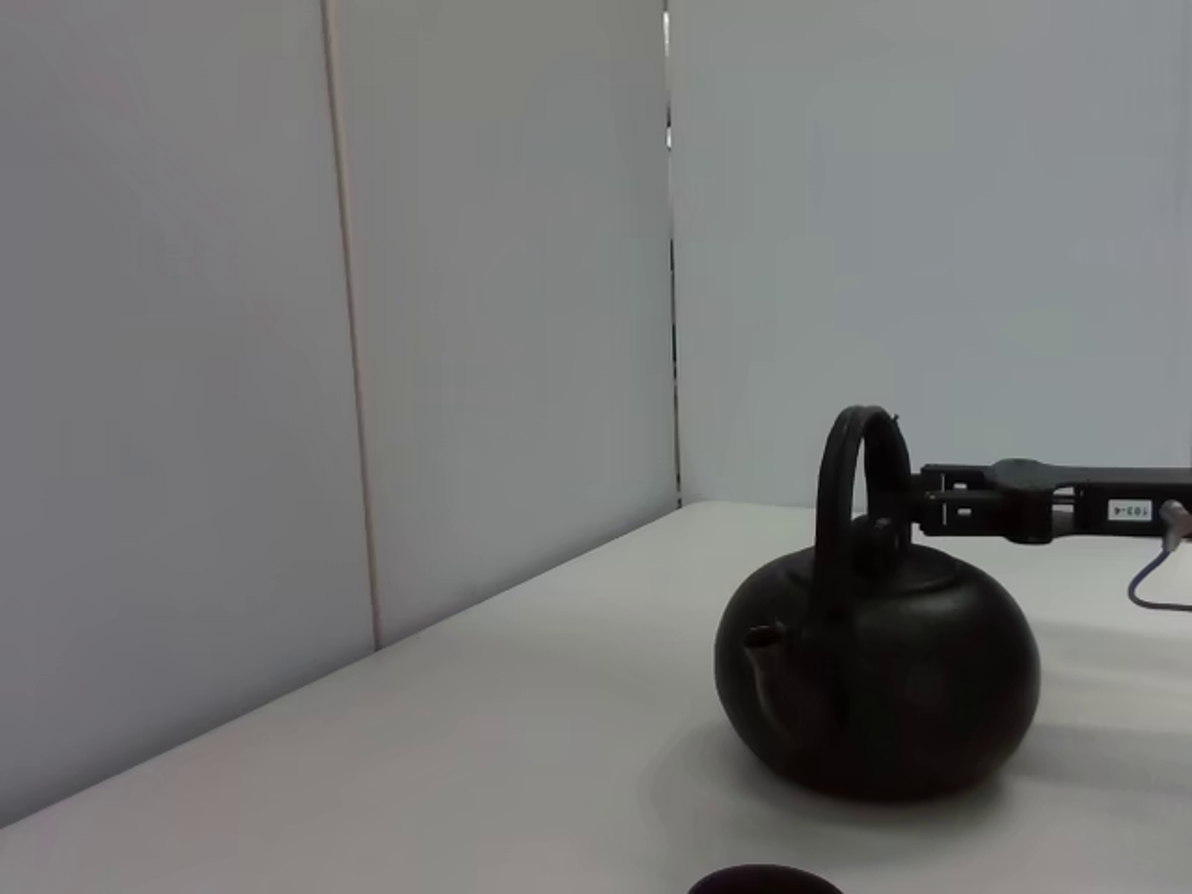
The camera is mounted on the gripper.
To fit around the spout near (792, 703), the fingers should spread 2.0 centimetres.
The distance from the camera to the handle near (859, 427) is 46.5 centimetres.
The distance between the lens and the spout near (792, 703) is 42.8 centimetres.
